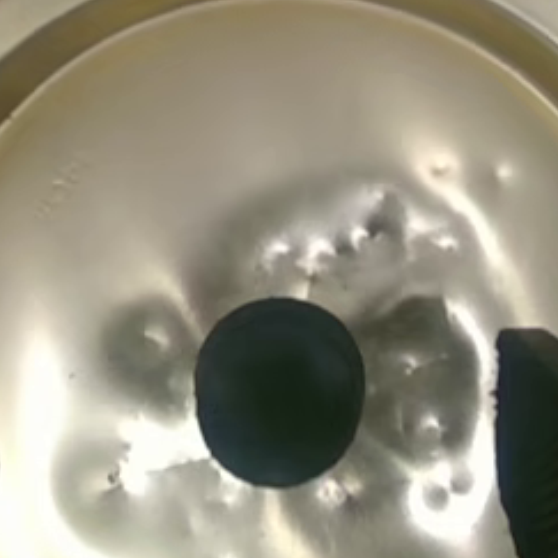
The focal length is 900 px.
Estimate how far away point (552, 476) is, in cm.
9.8
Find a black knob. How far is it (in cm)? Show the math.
Position in the image: (279, 368)
Endpoints: (280, 299), (280, 485)
Span in the image = 485 − 299 = 186 px
True span ≈ 3.0 cm
Depth = focal length × true span / span in the image = 900 × 3.0 / 186 = 14.5 cm
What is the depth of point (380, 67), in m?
0.164
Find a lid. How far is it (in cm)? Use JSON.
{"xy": [336, 97], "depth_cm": 16.4}
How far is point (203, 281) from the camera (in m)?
0.155
